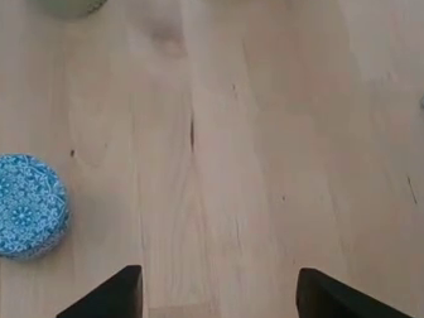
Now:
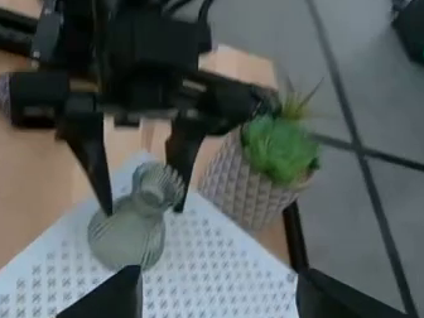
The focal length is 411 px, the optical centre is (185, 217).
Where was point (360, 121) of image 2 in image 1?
out of view
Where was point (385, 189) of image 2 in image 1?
out of view
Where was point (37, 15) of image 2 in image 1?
out of view
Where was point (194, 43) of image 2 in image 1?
moved
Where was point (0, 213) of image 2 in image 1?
[274, 121]
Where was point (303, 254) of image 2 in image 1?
out of view
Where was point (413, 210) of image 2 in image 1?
out of view
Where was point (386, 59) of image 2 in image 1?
out of view
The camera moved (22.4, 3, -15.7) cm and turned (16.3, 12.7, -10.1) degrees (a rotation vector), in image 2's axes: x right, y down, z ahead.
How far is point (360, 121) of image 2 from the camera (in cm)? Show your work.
In image 1: out of view, so can't triangulate
Depth by eye: about 261.2 cm
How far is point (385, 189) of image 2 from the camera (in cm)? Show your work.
In image 1: out of view, so can't triangulate
Depth by eye: about 235.4 cm
